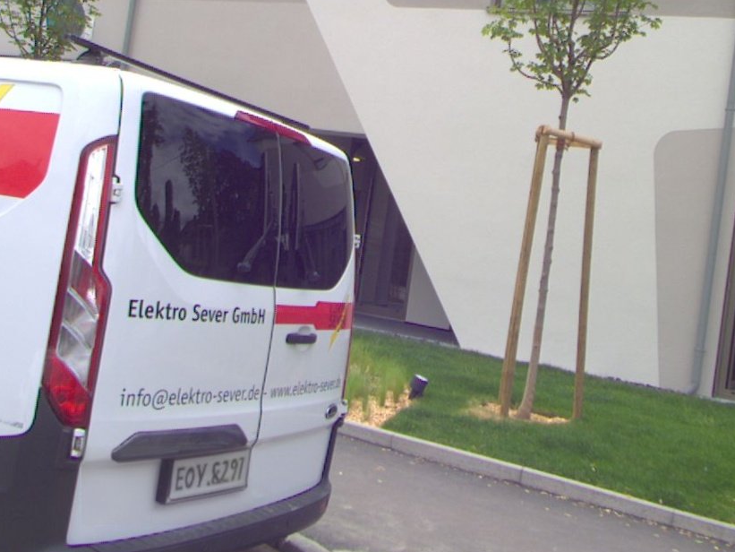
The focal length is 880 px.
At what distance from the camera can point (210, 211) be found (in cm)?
464

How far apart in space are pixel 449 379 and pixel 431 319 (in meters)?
5.97

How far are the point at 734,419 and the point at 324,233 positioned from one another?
6.15 metres

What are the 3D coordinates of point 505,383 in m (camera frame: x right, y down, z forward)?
(1.35, 1.00, 8.72)

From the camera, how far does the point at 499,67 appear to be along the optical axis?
38.7 feet

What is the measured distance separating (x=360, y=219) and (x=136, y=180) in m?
1.45

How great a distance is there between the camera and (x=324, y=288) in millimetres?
3647

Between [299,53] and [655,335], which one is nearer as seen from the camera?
[655,335]

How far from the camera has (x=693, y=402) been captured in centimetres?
926

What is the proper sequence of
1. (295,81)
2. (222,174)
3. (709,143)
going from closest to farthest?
(222,174) → (709,143) → (295,81)

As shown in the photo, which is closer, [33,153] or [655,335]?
[33,153]

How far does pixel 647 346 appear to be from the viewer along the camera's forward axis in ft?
36.0

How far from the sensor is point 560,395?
8462mm

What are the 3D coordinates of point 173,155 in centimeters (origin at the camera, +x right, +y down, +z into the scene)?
(-63, -37, 284)

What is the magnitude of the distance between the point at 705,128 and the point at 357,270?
811cm

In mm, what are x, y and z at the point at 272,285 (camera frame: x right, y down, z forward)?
(-365, 33, 3406)

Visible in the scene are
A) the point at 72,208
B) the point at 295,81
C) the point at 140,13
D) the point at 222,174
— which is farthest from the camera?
the point at 140,13

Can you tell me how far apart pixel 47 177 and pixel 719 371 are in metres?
9.59

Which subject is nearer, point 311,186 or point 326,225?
point 311,186

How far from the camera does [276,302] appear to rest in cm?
339

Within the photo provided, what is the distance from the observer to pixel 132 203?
2851mm

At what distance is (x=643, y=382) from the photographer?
36.0ft

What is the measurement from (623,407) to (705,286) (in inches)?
123
